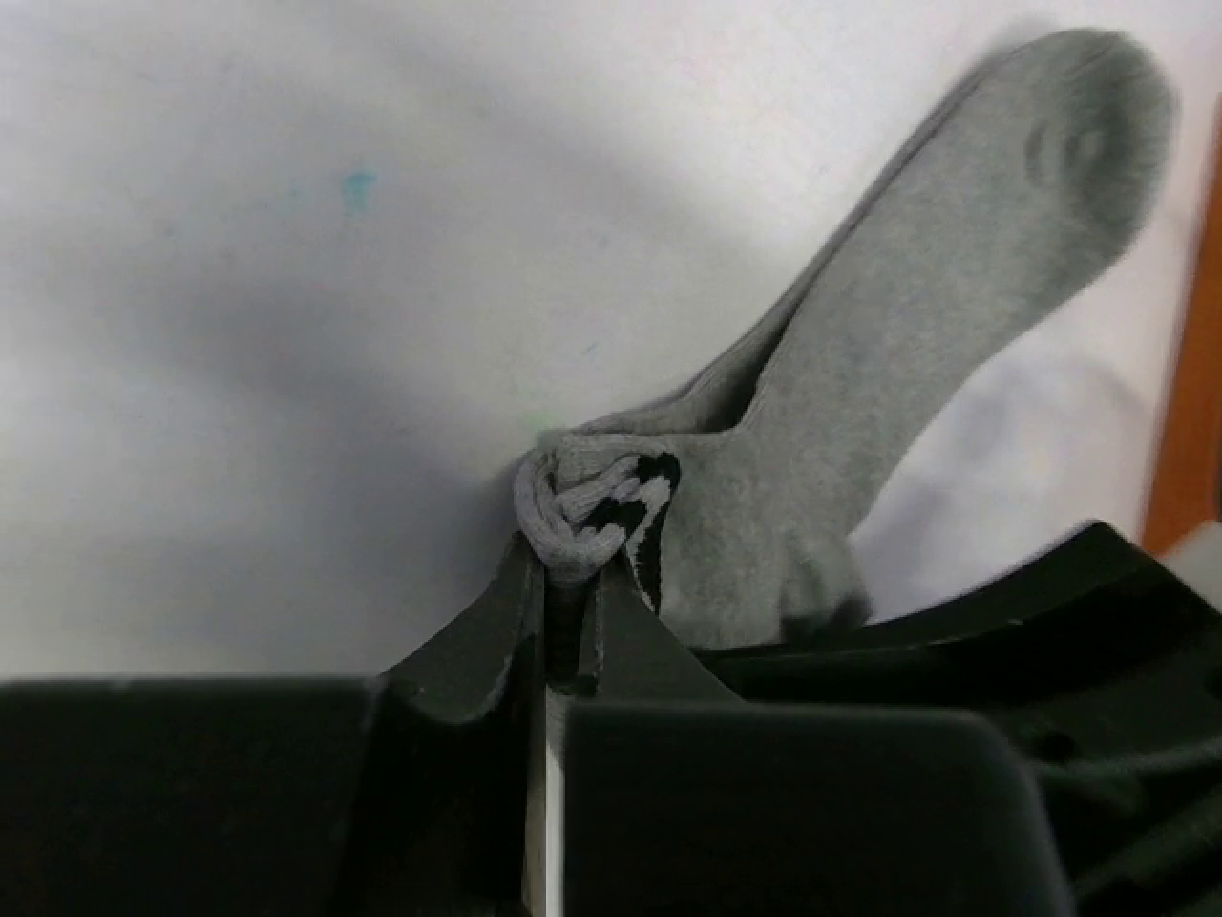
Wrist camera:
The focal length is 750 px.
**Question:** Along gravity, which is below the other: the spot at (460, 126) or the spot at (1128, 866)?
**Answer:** The spot at (460, 126) is lower.

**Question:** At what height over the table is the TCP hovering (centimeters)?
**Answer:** The tips are 1.6 cm up.

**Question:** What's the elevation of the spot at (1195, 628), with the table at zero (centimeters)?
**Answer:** Its height is 8.7 cm.

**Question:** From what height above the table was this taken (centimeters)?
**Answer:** It's 12.5 cm up.

